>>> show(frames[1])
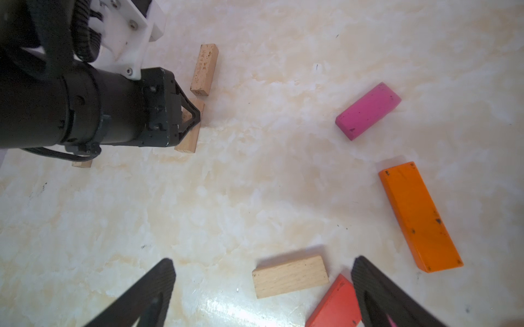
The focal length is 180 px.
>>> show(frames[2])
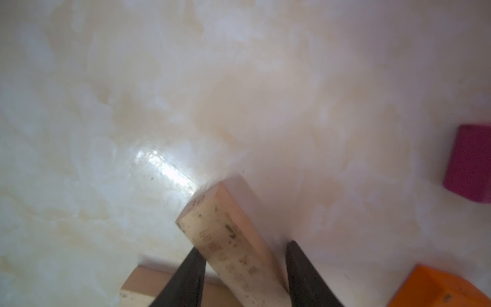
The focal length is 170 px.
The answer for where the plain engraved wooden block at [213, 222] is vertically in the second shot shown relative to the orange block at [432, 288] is up.
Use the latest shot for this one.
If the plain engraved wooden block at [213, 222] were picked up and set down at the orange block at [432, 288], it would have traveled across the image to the right.
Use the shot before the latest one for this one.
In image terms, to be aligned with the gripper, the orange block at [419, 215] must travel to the left.
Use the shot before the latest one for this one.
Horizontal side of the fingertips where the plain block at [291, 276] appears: right
